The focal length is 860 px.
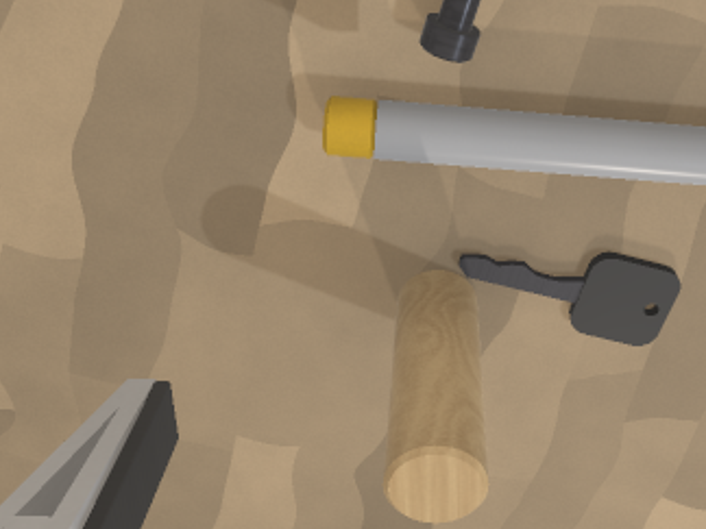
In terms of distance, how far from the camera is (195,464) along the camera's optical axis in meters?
0.27

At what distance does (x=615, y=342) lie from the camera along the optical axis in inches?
9.16

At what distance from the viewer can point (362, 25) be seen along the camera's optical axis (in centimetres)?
19.0

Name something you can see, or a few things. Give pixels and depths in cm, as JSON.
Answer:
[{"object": "key", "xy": [595, 294], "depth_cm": 22.1}, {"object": "marker", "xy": [552, 142], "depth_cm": 18.8}, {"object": "cylinder", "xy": [436, 401], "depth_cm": 18.3}]

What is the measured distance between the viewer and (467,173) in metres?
0.21

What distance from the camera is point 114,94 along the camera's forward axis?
0.20 m

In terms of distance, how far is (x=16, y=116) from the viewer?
0.21 metres

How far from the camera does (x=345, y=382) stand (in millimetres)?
248

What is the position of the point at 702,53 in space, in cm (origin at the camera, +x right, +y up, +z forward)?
(8.0, 4.8, 18.6)

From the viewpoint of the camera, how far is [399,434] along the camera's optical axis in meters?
0.18

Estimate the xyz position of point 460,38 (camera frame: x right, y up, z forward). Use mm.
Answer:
(23, 48, 177)
